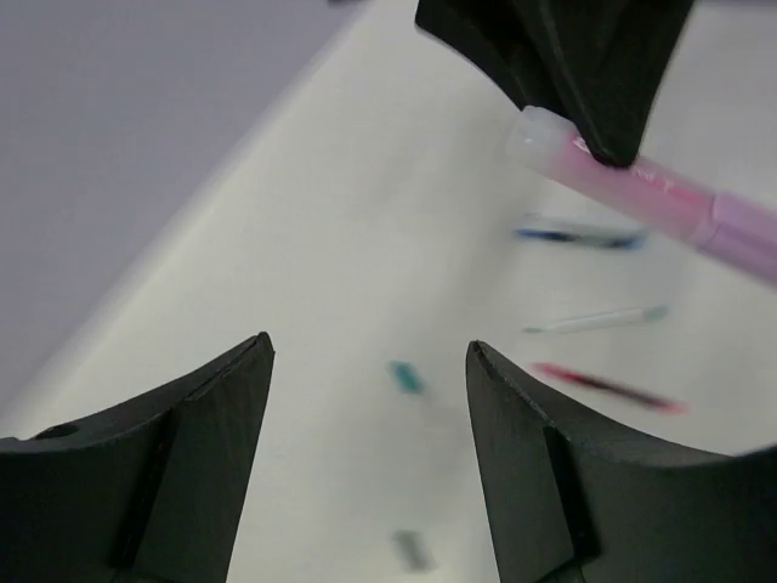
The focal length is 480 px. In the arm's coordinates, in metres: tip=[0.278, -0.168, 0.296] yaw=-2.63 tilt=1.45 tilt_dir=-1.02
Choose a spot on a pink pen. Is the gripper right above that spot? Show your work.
Pink pen: pixel (726, 227)
Where the gripper would land: (491, 500)
Offset right in the picture ~ 0.121 m
Offset up in the picture ~ 0.043 m
Picture right, in the arm's axes = (cos(yaw), sin(yaw)) = (cos(-2.63), sin(-2.63)) = (-0.872, -0.490)
Picture up, in the arm's axes = (-sin(yaw), cos(yaw)) = (0.490, -0.872)
Move = offset right * picture right + offset up * picture up = 0.121 * (-0.872, -0.490) + 0.043 * (0.490, -0.872) = (-0.084, -0.097) m
Goal = tip + move = (0.278, -0.168) + (-0.084, -0.097) = (0.194, -0.265) m
Length of the move = sqrt((-0.084)**2 + (-0.097)**2) = 0.128 m
Lined up (within 0.02 m)? 0.128 >= 0.02, so no
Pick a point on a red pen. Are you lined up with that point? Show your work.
Red pen: pixel (651, 401)
Where the gripper would land: (491, 500)
Offset right in the picture ~ 0.137 m
Offset up in the picture ~ 0.070 m
Picture right, in the arm's axes = (cos(yaw), sin(yaw)) = (cos(-2.63), sin(-2.63)) = (-0.872, -0.490)
Picture up, in the arm's axes = (-sin(yaw), cos(yaw)) = (0.490, -0.872)
Move = offset right * picture right + offset up * picture up = 0.137 * (-0.872, -0.490) + 0.070 * (0.490, -0.872) = (-0.085, -0.128) m
Goal = tip + move = (0.278, -0.168) + (-0.085, -0.128) = (0.193, -0.296) m
Length of the move = sqrt((-0.085)**2 + (-0.128)**2) = 0.154 m
Lined up (within 0.02 m)? 0.154 >= 0.02, so no
